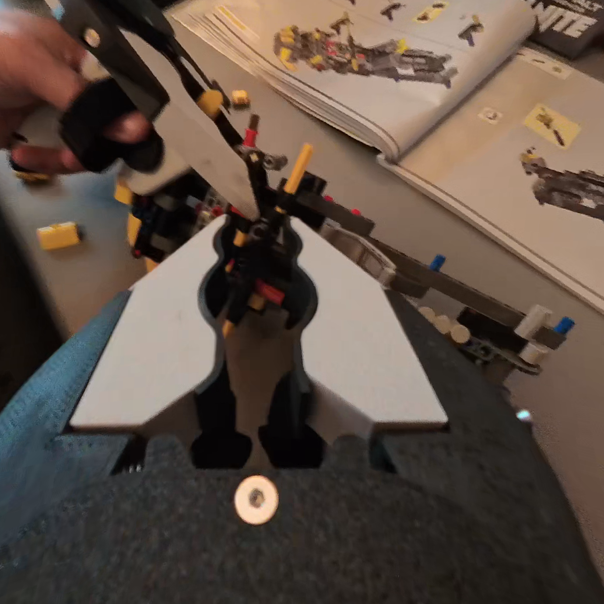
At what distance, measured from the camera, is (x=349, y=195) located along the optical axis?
0.846 ft

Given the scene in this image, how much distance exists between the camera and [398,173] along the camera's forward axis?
264 millimetres

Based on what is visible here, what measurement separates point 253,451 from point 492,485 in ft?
0.528

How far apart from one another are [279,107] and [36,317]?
24.0 centimetres

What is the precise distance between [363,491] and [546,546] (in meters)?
0.025

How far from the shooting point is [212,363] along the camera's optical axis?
0.075 m

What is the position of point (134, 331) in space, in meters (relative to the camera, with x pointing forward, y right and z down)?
(0.080, -0.040, 0.006)

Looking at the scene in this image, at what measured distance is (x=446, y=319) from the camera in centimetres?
17.0

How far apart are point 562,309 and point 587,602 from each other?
230mm

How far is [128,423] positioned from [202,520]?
23 millimetres

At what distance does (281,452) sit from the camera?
0.204 meters

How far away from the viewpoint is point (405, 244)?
249 millimetres

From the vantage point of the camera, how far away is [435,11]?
29.9 cm

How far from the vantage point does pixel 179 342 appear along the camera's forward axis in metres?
0.078

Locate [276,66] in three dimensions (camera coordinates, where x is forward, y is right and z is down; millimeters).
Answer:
(289, -24, -212)

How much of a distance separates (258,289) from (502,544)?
134 mm

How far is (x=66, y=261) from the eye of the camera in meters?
0.225

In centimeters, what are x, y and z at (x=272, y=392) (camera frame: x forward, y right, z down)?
(21.3, -2.0, 5.1)
